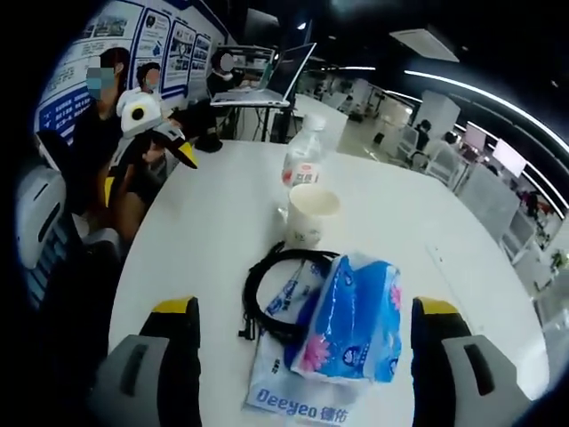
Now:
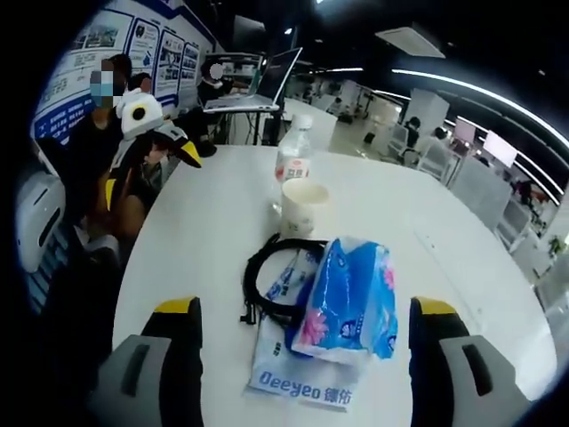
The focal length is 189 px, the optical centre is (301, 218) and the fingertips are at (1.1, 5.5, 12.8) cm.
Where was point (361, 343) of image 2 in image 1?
[363, 374]
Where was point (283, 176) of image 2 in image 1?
[290, 181]
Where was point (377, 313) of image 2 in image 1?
[383, 340]
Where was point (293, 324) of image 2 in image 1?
[294, 342]
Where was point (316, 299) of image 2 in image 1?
[320, 323]
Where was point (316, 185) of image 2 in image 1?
[325, 192]
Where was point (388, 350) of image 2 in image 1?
[388, 373]
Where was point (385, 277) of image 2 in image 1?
[392, 296]
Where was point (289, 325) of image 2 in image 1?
[289, 343]
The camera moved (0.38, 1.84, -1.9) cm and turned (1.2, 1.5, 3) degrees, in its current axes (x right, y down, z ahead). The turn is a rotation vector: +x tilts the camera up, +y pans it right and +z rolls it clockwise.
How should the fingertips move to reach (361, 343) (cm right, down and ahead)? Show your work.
Match in image 1: (363, 374)
Lens distortion: too large to triangulate
Estimated depth: about 12.1 cm
Right of the camera: about 4.8 cm
Down from the camera: about 10.0 cm
Offset = (right, down, depth) - fingertips = (4.8, 10.0, 12.1) - (1.1, 5.5, 12.8) = (3.7, 4.5, -0.7) cm
Would the fingertips close on that exact spot? no
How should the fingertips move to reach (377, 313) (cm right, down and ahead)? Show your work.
Match in image 1: (383, 340)
Lens distortion: too large to triangulate
Estimated depth: about 14.6 cm
Right of the camera: about 6.9 cm
Down from the camera: about 8.7 cm
Offset = (right, down, depth) - fingertips = (6.9, 8.7, 14.6) - (1.1, 5.5, 12.8) = (5.8, 3.2, 1.8) cm
Would the fingertips close on that exact spot? no
